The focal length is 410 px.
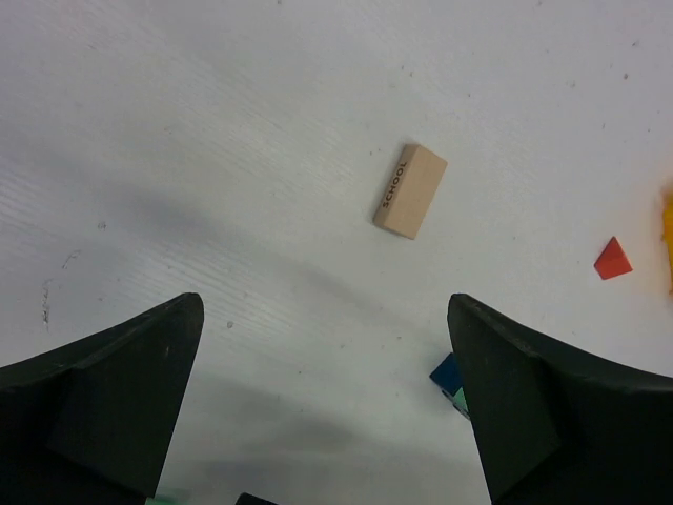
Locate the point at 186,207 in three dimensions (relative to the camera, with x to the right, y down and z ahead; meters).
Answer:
(-0.087, -0.027, 0.228)

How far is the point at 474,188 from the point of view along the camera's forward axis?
1.048 feet

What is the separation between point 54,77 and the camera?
187 millimetres

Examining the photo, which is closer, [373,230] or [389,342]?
[373,230]

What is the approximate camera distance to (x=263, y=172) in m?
0.242

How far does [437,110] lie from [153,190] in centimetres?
19.3

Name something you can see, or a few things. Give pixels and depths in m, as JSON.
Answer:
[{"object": "small red block", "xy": [613, 259], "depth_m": 0.414}, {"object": "blue block", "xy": [446, 371], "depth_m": 0.345}, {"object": "tan block", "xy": [411, 190], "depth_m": 0.276}]

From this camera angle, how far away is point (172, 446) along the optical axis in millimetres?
256

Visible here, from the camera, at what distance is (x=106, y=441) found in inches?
3.55

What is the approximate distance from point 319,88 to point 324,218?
7.9 centimetres

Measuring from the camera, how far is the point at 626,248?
0.439 metres

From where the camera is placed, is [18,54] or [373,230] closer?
[18,54]

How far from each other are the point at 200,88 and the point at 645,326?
0.566 m

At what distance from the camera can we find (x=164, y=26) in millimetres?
202

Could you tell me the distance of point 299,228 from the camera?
261 millimetres

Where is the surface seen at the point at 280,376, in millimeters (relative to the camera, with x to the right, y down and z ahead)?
(-43, 83, 282)

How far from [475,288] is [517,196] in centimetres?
8.5
